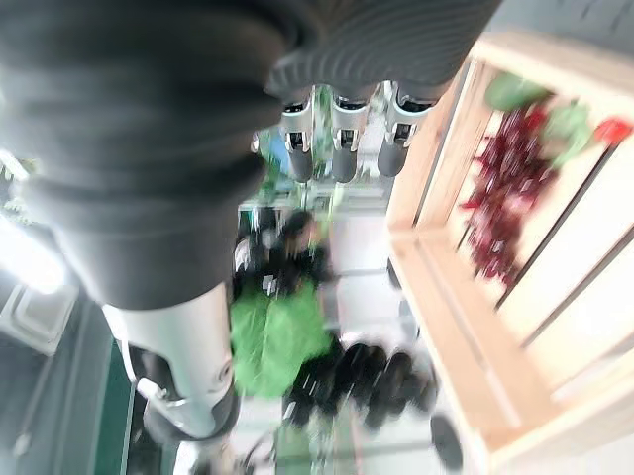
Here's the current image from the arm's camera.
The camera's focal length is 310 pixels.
The photo places the spot at pixel (530, 148) at a depth of 324 millimeters.
Measured from the camera, the spot at pixel (283, 79) is 83 millimeters away.
The nearer to the camera, of the spot at pixel (432, 56) and the spot at pixel (504, 95), is the spot at pixel (432, 56).
From the look of it, the spot at pixel (441, 149) is 438 millimeters from the camera.
Measured from the camera, the spot at pixel (396, 85) is 101 millimeters away.
The distance between the camera and the spot at pixel (550, 216) comes out to 320 millimeters.
In the real scene, the spot at pixel (441, 149) and the spot at pixel (530, 148) are separated by 126 millimeters, point to point.
